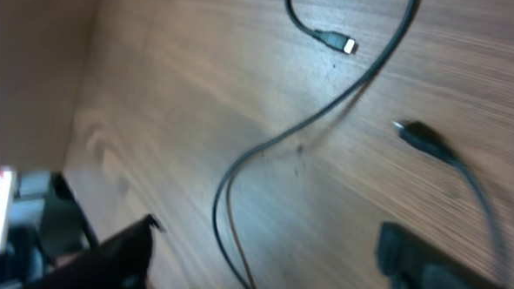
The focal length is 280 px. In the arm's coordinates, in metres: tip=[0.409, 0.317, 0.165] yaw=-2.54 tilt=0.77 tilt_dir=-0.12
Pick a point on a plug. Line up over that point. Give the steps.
Plug: at (416, 132)
Going straight down, the gripper lands at: (393, 182)
Offset right in the picture ≈ 0.018 m
Offset up in the picture ≈ 0.041 m
Picture right, in the arm's axes = (cos(yaw), sin(yaw)) = (cos(-2.54), sin(-2.54)) = (-0.824, -0.566)
Picture up, in the arm's axes = (-sin(yaw), cos(yaw)) = (0.566, -0.824)
Move = offset right × picture right + offset up × picture up = 0.018 × (-0.824, -0.566) + 0.041 × (0.566, -0.824) = (0.008, -0.044) m
New position = tip + move = (0.409, 0.317) + (0.008, -0.044) = (0.417, 0.273) m
Distance to move = √(0.008² + (-0.044)²) = 0.045 m
Lined up before the move (within 0.02 m)? 0.045 ≥ 0.02, so no
